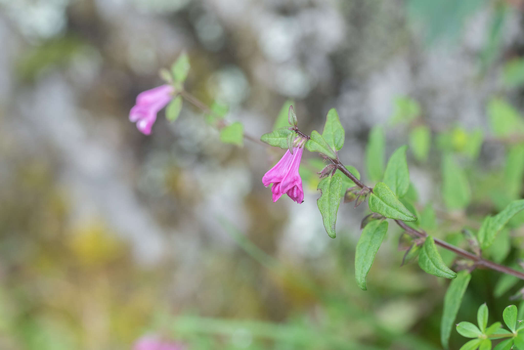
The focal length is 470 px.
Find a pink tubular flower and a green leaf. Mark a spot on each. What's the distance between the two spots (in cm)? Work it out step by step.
Pink tubular flower: pixel (286, 177), depth ≈ 13.6 cm
Green leaf: pixel (368, 250), depth ≈ 13.8 cm
Gap in the image plane ≈ 3.2 cm
Depth gap = 13.8 - 13.6 = 0.2 cm
Straight-line distance = sqrt(gap in the image plane^2 + depth gap^2) = sqrt(3.2^2 + 0.2^2) = 3.2 cm
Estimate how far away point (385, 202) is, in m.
0.132
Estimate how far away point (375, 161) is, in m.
0.190
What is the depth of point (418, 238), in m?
0.145
